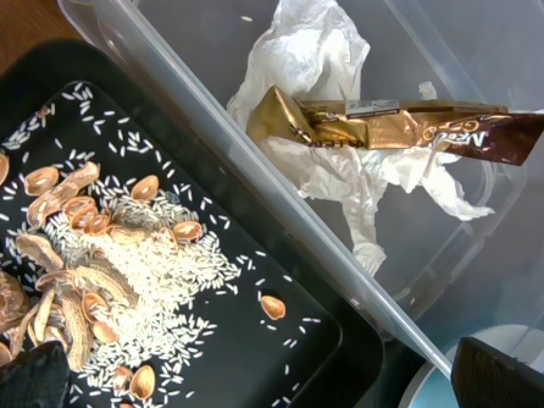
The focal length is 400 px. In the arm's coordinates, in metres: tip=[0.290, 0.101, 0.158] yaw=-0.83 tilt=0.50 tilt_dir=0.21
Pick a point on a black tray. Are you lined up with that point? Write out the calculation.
Black tray: at (237, 379)
Spot straight below the gripper: (193, 264)
Error right in the image: about 0.030 m
Error up in the image: about -0.080 m
Image right, in the arm's axes = (cos(yaw), sin(yaw)) = (cos(-0.83), sin(-0.83)) = (0.675, -0.738)
Image up, in the arm's axes = (-sin(yaw), cos(yaw)) = (0.738, 0.675)
Move = error right * image right + error up * image up = 0.030 * (0.675, -0.738) + (-0.080) * (0.738, 0.675) = (-0.039, -0.076) m
Target = tip + move = (0.290, 0.101) + (-0.039, -0.076) = (0.251, 0.025) m
Distance to move = sqrt((-0.039)^2 + (-0.076)^2) = 0.085 m
Lined up (within 0.02 m)? 0.085 >= 0.02, so no
